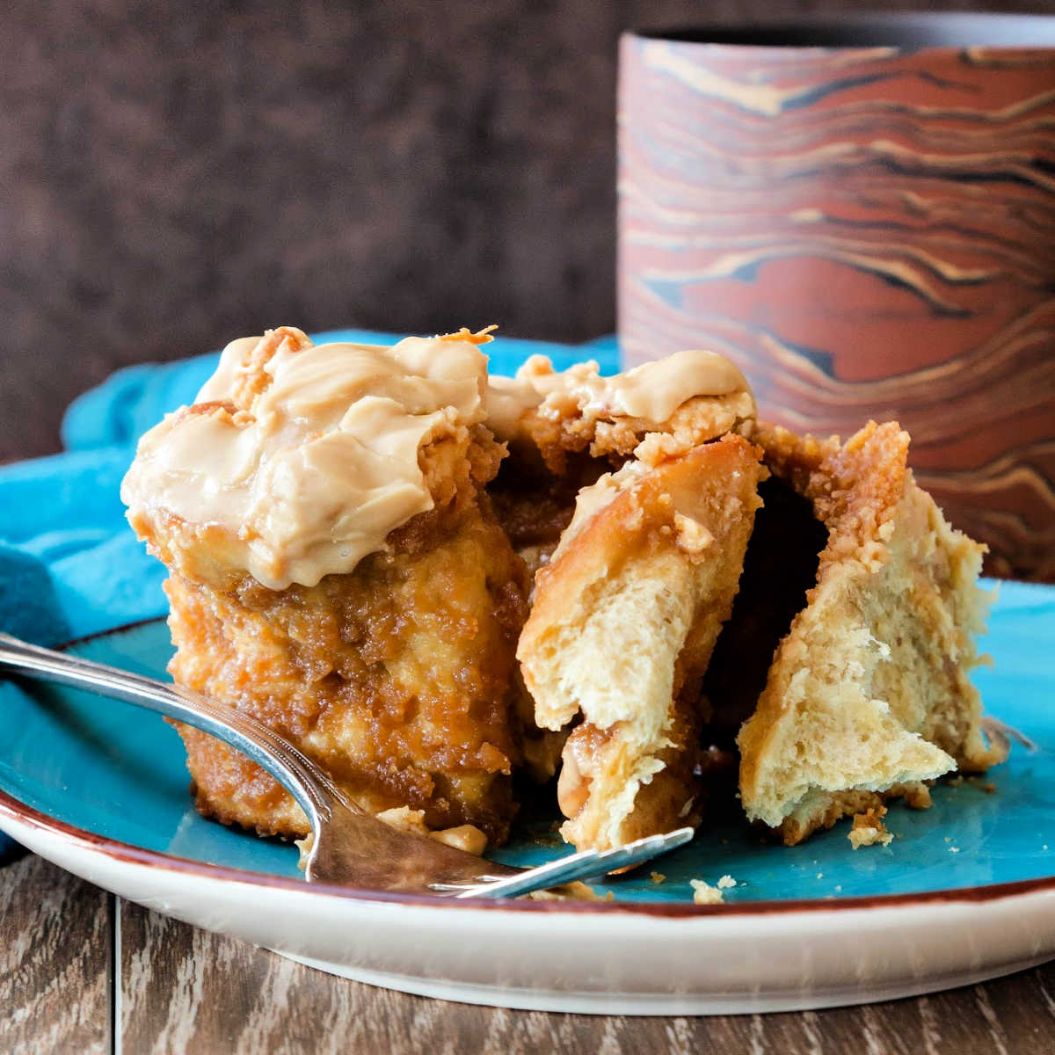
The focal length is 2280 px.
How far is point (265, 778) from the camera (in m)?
0.311
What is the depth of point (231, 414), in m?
0.309
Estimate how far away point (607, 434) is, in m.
0.314
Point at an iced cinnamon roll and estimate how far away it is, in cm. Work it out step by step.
Position in the image: (341, 576)
Endpoints: (286, 327), (400, 821)
Size in pixels = √((400 − 286)² + (821 − 327)²) = 507 px
Actual size ≈ 6.8 cm
Distance = focal length × actual size ÷ size in pixels = 2280 × 6.8 ÷ 507 = 30.6 cm
